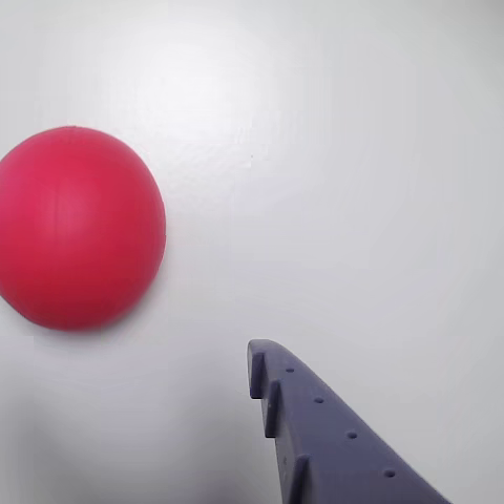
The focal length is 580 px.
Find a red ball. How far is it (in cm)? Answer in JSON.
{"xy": [70, 217], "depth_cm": 16.1}
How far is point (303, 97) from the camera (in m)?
0.220
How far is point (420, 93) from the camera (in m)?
0.220
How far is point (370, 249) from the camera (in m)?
0.220
